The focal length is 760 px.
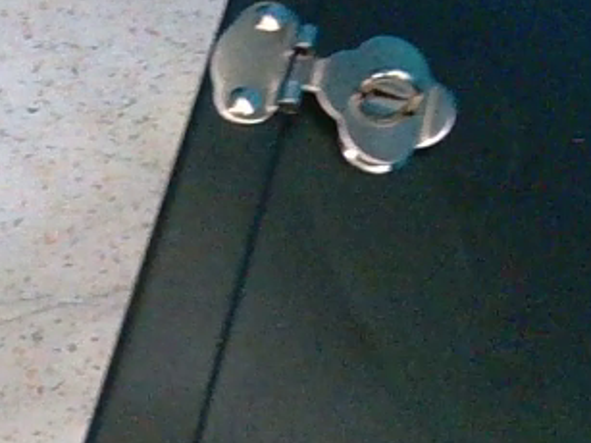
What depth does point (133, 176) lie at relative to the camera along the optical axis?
1.016 ft

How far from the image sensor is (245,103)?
14.1 centimetres

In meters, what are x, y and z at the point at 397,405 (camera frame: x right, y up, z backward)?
(0.018, -0.032, -0.131)

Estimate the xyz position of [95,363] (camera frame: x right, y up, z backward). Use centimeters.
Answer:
(-7.6, -5.3, -27.5)

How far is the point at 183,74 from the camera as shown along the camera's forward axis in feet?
1.093

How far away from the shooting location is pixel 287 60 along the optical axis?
0.146 m

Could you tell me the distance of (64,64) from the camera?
326mm

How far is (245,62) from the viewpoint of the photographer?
144 mm

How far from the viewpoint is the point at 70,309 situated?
28.3cm

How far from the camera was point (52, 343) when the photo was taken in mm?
276

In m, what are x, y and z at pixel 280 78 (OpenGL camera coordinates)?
(-0.003, 0.026, -0.145)

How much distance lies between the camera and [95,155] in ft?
1.020
